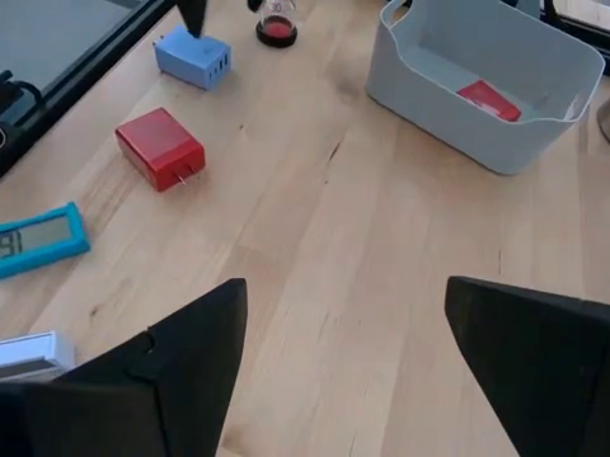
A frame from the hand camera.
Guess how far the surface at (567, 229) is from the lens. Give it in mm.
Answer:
Its depth is about 373 mm.
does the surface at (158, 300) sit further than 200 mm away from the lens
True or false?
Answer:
true
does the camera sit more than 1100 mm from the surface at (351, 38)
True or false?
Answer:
false
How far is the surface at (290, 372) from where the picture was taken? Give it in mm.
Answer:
Its depth is about 273 mm.
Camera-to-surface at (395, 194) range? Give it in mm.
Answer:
I'd say 365 mm.
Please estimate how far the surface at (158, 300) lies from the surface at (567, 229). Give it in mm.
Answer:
Close to 356 mm.
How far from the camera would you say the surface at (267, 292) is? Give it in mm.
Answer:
It's about 301 mm away.
